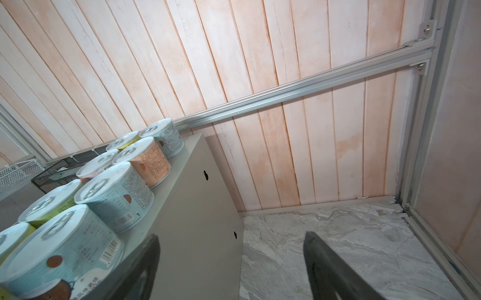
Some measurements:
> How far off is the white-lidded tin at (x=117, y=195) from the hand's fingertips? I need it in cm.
18.1 centimetres
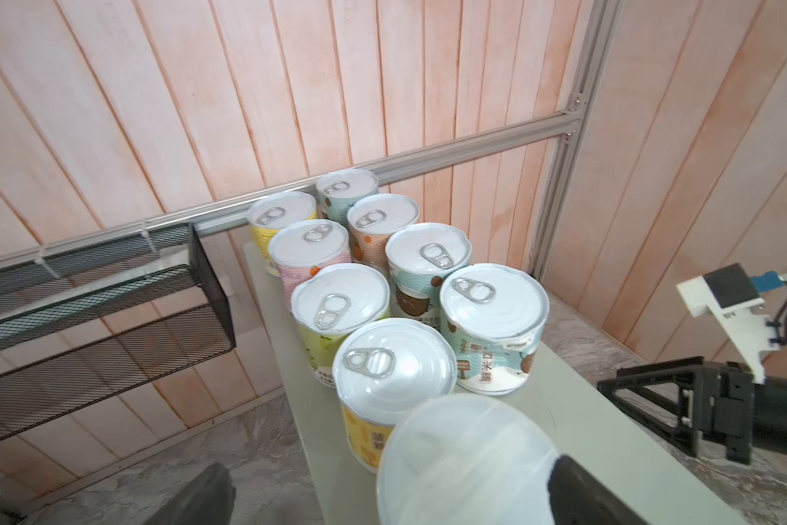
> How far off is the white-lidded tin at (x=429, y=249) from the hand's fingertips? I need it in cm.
21.4 centimetres
